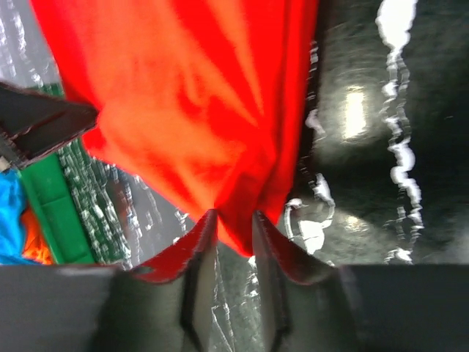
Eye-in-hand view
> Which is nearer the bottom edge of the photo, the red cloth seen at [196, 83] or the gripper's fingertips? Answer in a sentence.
The gripper's fingertips are closer to the bottom edge than the red cloth seen at [196, 83].
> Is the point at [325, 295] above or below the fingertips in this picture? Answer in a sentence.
The point at [325, 295] appears below the fingertips in the picture.
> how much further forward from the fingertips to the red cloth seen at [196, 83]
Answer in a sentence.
Ignoring sideways offset, the red cloth seen at [196, 83] is ahead of the fingertips along the tool axis by 65 mm.
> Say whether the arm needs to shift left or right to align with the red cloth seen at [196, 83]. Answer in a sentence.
The red cloth seen at [196, 83] is positioned to the gripper's left.
